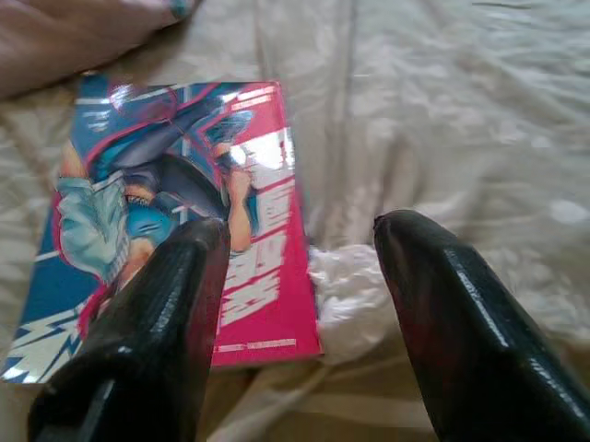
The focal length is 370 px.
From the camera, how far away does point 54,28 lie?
0.866ft

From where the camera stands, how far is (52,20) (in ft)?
0.86

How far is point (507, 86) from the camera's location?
11.99 inches

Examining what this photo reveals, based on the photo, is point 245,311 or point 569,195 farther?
point 569,195

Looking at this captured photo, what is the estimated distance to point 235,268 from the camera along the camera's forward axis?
20.4 cm

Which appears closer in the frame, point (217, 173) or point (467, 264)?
point (467, 264)

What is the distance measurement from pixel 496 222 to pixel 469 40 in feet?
0.65

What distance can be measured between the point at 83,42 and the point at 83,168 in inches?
4.35

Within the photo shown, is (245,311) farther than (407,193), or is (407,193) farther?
(407,193)

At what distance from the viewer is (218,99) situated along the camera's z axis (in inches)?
10.77

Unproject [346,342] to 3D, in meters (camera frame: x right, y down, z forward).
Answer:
(0.025, 0.058, 0.177)

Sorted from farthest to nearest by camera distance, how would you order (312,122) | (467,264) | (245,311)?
(312,122)
(245,311)
(467,264)

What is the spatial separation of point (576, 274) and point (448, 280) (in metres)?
0.21

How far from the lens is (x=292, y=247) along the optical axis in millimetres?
212

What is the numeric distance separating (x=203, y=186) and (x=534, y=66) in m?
0.30

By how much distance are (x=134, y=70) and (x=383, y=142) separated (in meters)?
0.21

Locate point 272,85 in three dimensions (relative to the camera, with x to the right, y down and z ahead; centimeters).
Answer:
(-1.6, -10.4, 28.8)

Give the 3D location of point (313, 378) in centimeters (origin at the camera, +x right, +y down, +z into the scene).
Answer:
(1.0, 8.0, 18.8)

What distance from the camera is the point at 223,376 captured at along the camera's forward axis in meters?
0.19

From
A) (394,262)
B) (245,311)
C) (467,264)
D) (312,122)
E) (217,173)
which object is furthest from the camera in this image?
(312,122)

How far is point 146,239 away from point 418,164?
0.597 ft

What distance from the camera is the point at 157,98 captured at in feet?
0.89

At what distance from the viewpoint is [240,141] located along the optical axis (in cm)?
25.4
